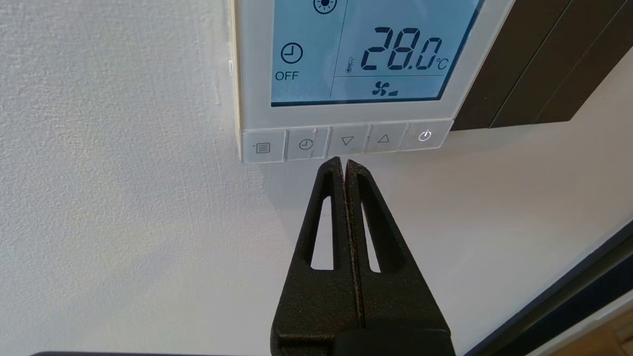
Is the spot at <508, 92> further away from the camera than the spot at <173, 263>?
[A] Yes
[B] No
B
Depth reading at the spot at <595, 16>?
[A] 0.13 metres
[B] 0.06 metres
A
How far from the camera would you say the spot at <103, 179> is?
[A] 0.07 metres
[B] 0.13 metres
B
How far into the scene is the spot at <541, 37>, counting from the camera?
[A] 0.04 metres
[B] 0.07 metres
[C] 0.13 metres
[D] 0.02 metres
C
Could you estimate how far the spot at <63, 297> is from the camera?
[A] 0.17 metres
[B] 0.10 metres
[C] 0.06 metres
A
How far would I have to move to get from the spot at <173, 263> to the spot at <63, 297> in a straight line?
[A] 0.03 metres
[B] 0.13 metres
[C] 0.06 metres
[D] 0.27 metres
C
